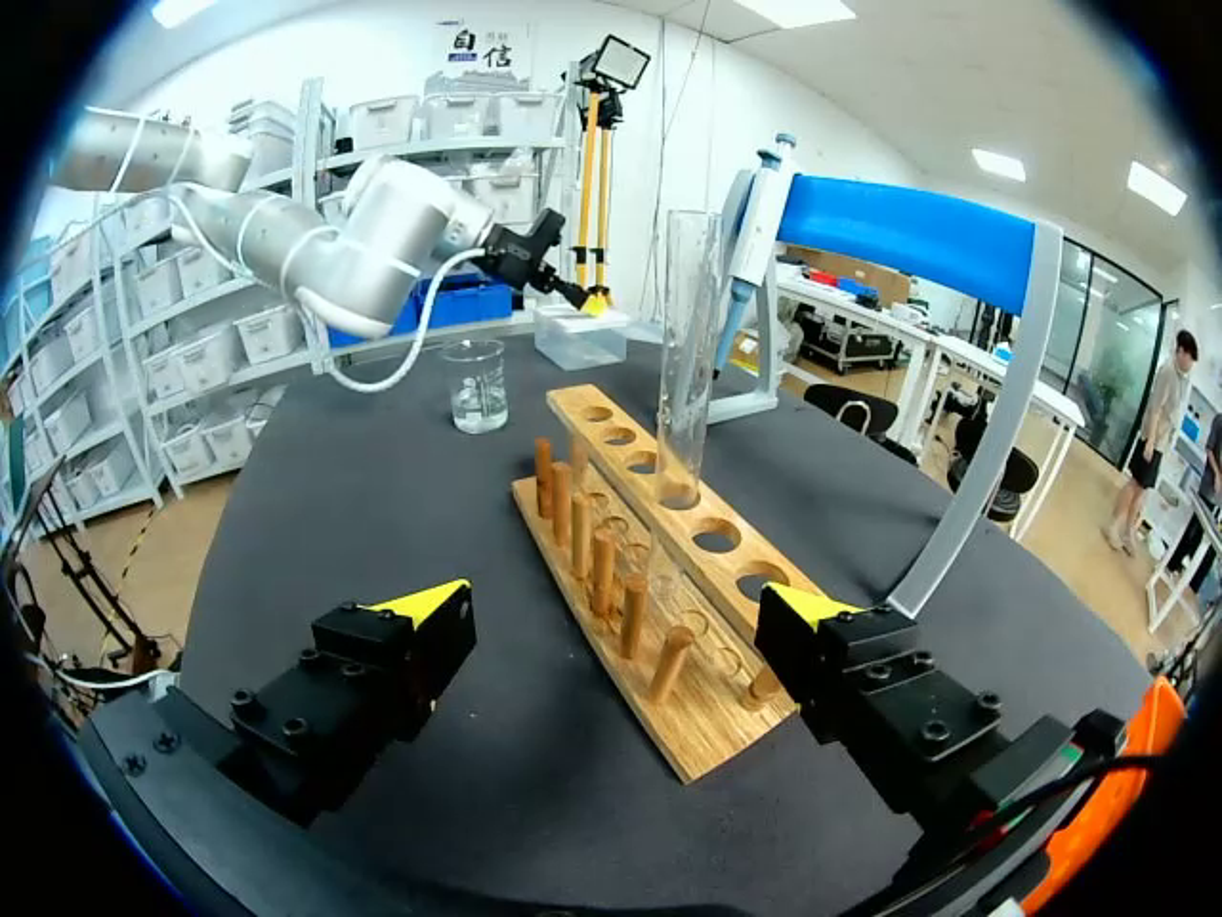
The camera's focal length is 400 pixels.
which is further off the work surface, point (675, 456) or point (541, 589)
point (675, 456)
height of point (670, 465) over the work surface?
4.2 inches
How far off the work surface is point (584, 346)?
1.3 inches
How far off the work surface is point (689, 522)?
3.3 inches
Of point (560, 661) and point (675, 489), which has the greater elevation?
point (675, 489)
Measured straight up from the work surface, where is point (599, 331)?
2.0 inches
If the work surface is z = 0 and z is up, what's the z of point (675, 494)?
3.6 inches
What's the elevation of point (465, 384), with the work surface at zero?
2.1 inches
